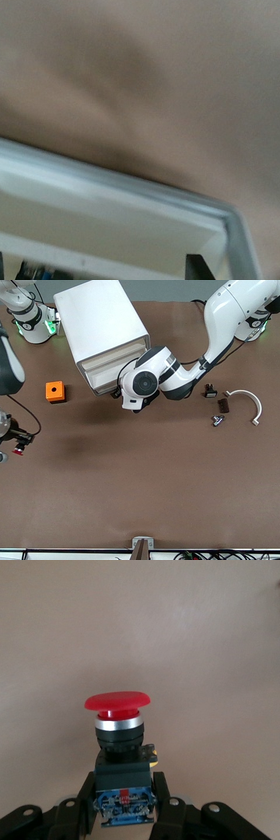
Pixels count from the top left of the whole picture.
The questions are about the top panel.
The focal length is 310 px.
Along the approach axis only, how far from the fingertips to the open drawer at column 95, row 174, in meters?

About 0.108 meters, forward only.

